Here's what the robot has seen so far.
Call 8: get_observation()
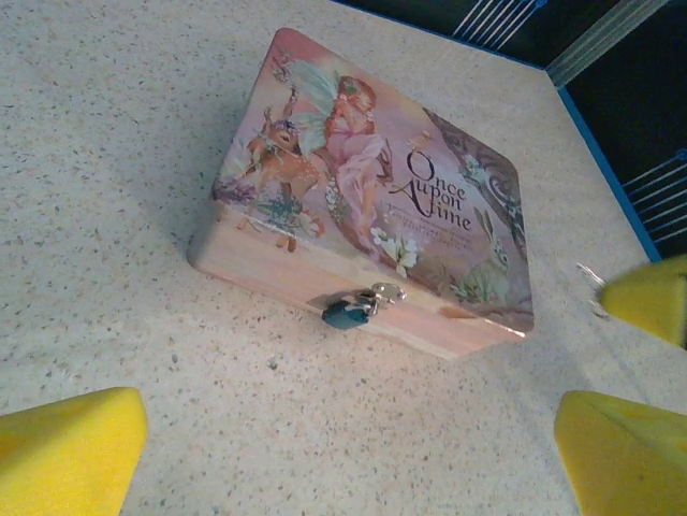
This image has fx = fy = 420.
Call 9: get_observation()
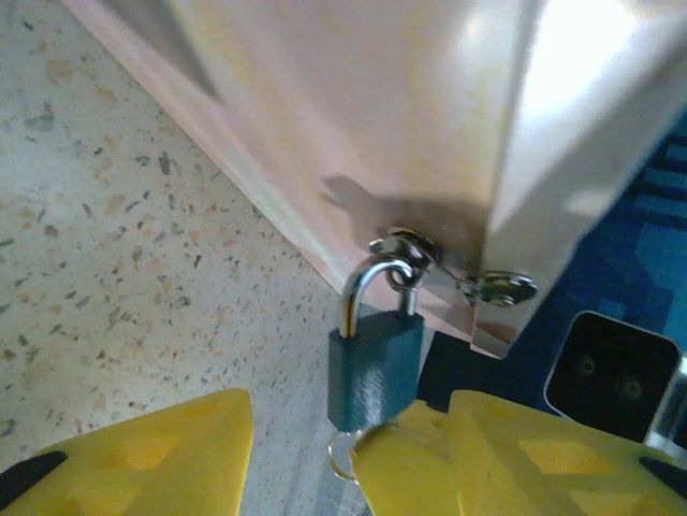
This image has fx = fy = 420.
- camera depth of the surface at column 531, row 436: 7 centimetres
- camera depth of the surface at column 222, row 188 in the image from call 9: 11 centimetres
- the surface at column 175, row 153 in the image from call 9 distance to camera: 10 centimetres
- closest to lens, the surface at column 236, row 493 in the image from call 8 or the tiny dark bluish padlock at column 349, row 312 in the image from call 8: The surface at column 236, row 493 in the image from call 8
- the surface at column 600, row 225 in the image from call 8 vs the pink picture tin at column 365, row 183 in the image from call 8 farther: The surface at column 600, row 225 in the image from call 8
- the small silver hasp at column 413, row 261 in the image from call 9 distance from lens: 9 centimetres
